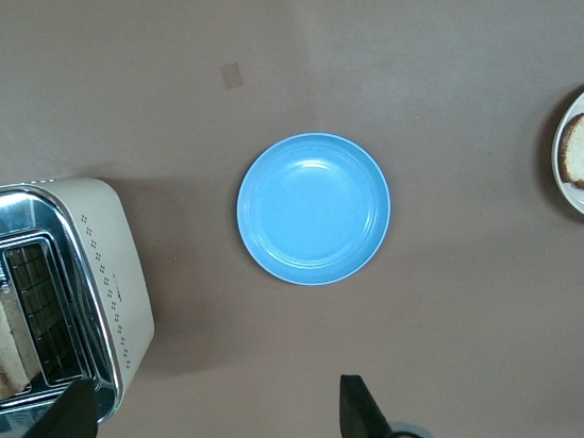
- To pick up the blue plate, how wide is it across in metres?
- About 0.199 meters
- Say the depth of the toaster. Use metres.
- About 0.373 meters
